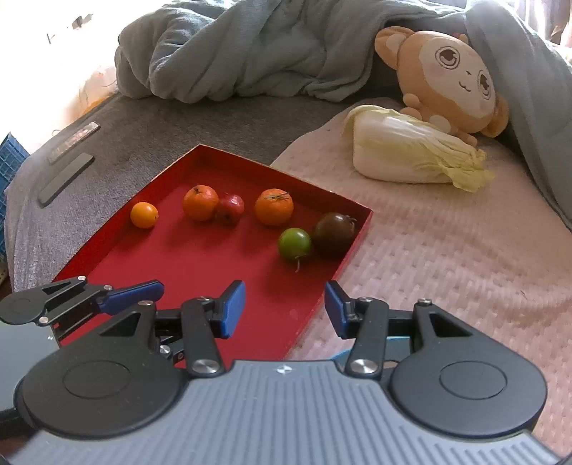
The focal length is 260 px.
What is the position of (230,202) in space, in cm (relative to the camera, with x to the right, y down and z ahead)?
(-5.6, -2.3, 26.8)

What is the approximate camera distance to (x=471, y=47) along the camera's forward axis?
27.9cm

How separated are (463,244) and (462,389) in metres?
0.245

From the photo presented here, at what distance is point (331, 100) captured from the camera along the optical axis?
441 mm

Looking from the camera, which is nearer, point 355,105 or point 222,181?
point 222,181

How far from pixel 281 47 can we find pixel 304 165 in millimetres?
268

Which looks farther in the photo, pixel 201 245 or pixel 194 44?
pixel 194 44

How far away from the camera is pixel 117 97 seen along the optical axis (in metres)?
0.651

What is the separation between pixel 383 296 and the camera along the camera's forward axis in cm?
22.1

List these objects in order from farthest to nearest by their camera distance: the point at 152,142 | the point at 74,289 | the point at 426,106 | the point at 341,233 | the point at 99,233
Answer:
the point at 152,142
the point at 426,106
the point at 99,233
the point at 341,233
the point at 74,289

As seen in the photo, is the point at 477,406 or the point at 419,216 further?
the point at 419,216

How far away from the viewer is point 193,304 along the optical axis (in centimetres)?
9.4

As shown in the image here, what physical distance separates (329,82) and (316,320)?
1.300ft

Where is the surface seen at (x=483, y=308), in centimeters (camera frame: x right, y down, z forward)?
(18.8, 7.9, 19.5)

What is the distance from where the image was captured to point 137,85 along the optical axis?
54.4 cm

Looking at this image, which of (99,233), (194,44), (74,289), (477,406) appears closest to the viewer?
(477,406)

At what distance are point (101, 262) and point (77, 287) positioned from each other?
0.411 feet

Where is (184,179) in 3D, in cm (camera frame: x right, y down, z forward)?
(-13.4, -6.0, 33.4)

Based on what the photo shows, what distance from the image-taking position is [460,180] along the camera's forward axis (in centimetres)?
25.8

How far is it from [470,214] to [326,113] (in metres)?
0.280

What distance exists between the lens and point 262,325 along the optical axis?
213 mm

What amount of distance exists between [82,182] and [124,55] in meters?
0.322

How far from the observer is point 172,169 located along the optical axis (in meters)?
0.312
